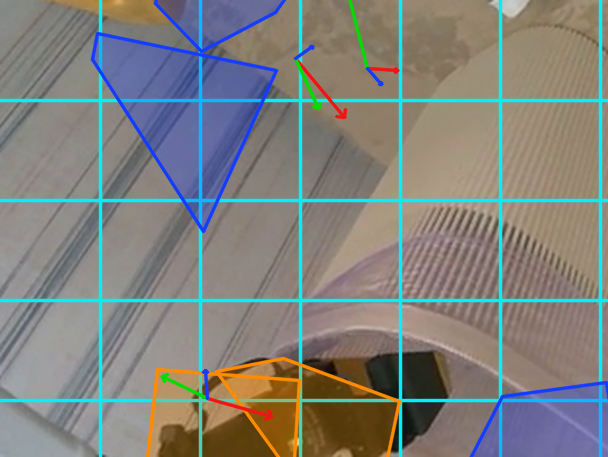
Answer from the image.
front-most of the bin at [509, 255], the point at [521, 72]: The bin at [509, 255]
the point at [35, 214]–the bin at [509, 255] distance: 49.0 cm
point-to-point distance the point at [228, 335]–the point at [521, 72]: 41.9 cm
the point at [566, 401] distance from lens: 44.8 cm
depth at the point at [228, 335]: 81.7 cm
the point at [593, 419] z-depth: 45.5 cm
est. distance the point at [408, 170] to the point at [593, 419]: 23.2 cm
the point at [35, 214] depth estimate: 77.4 cm
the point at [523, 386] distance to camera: 43.5 cm
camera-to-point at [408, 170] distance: 58.2 cm
